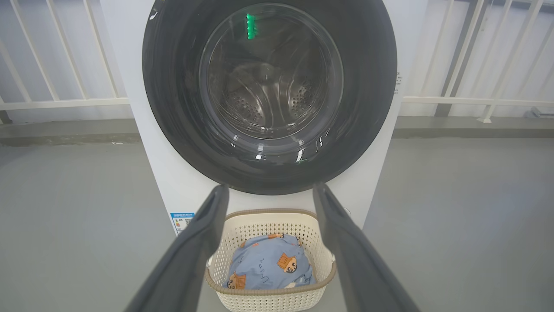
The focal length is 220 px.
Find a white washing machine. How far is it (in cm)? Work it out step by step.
Location: (264, 80)
Endpoints: (134, 116), (396, 116)
Size in the image = 396 − 134 = 262 px
Real size ≈ 56.5 cm
Distance = focal length × real size ÷ size in the image = 220 × 56.5 ÷ 262 = 47.4 cm
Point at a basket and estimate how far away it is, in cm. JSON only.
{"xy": [251, 223], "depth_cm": 59.1}
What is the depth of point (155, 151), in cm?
48.1
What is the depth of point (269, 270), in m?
0.49
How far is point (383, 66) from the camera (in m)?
0.39
